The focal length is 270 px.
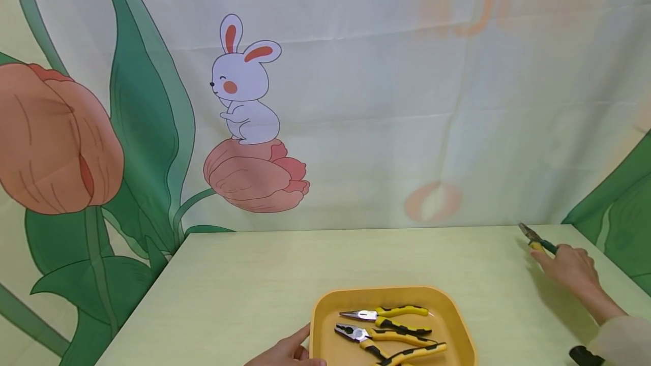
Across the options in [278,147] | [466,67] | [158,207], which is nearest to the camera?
[466,67]

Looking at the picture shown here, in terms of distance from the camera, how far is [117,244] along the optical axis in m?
0.533

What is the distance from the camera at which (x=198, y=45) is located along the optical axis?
442 mm

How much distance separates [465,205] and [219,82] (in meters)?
0.622

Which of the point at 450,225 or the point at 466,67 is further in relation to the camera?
the point at 450,225

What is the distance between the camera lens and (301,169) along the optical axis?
23.67 inches

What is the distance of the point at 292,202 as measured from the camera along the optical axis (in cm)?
66.5

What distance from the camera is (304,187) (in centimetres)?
63.5

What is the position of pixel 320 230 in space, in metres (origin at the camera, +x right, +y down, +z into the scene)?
(-0.033, 0.149, 0.743)

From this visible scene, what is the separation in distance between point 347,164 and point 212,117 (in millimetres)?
288

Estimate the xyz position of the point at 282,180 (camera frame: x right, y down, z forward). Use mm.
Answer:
(-114, -2, 621)

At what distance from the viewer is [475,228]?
71.4 centimetres

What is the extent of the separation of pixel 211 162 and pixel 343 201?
314mm

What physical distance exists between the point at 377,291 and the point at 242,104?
461mm

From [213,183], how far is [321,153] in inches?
10.43

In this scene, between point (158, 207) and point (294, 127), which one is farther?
point (158, 207)

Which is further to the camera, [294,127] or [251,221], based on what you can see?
[251,221]

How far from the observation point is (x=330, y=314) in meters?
0.506

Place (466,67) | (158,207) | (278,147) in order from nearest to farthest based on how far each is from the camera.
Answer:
(466,67), (278,147), (158,207)

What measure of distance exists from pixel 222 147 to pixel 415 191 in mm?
445

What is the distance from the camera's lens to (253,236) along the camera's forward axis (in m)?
0.734

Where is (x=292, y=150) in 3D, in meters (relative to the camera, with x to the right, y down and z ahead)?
(-0.083, -0.073, 0.569)

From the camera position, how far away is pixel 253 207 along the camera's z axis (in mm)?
677
